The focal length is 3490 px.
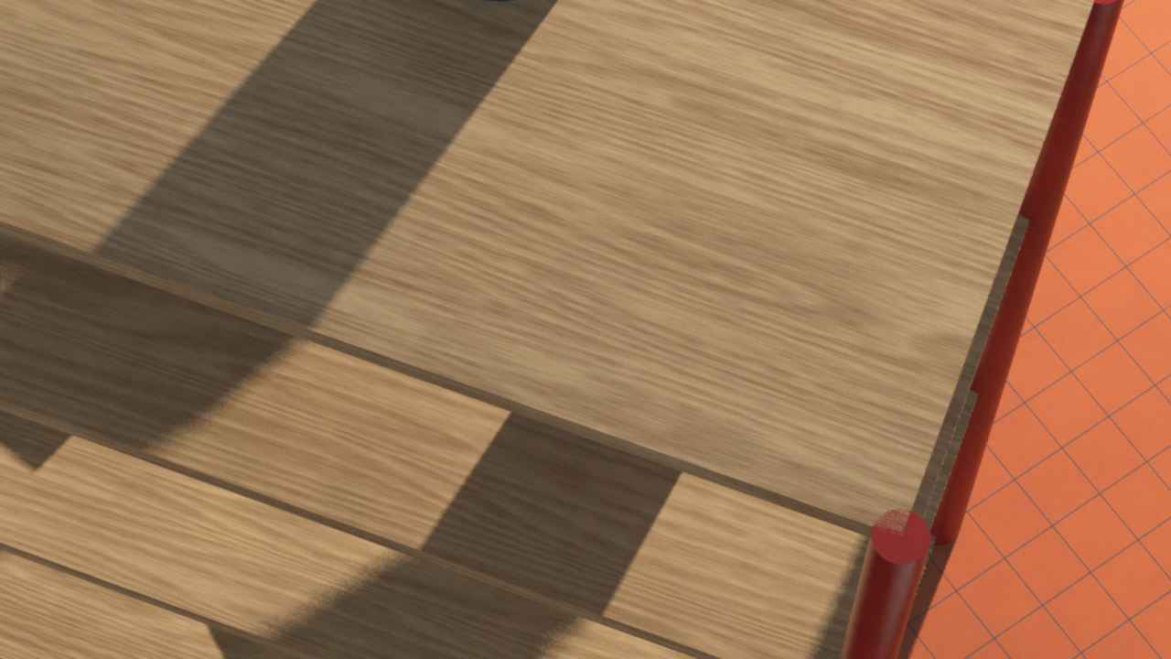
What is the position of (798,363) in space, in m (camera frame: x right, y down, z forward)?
(0.079, 0.013, 1.288)

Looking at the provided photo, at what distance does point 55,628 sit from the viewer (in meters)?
1.827

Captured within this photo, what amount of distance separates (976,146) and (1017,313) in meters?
0.292

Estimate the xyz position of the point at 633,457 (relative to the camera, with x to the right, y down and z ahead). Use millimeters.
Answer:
(20, 54, 1472)

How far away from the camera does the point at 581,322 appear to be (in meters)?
1.293

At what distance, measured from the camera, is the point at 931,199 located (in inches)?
51.90

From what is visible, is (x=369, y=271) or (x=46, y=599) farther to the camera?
(x=46, y=599)

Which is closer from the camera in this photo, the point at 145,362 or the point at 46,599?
the point at 145,362

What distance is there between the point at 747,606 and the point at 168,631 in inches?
18.89

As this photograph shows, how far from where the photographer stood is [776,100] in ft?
4.381

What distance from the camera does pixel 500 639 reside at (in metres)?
1.633

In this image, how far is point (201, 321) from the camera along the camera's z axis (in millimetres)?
1495

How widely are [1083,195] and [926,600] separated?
26.3 cm

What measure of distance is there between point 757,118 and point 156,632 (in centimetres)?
62.2

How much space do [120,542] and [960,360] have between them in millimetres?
516

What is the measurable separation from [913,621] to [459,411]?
45.0 cm

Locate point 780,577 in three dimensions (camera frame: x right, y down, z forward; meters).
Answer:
(0.081, 0.103, 1.450)

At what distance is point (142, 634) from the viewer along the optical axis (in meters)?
1.827

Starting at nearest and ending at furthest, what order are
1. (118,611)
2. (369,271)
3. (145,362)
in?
(369,271), (145,362), (118,611)

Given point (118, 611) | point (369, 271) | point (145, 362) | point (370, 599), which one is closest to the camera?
point (369, 271)

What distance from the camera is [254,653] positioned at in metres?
1.823

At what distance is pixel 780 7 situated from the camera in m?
1.353
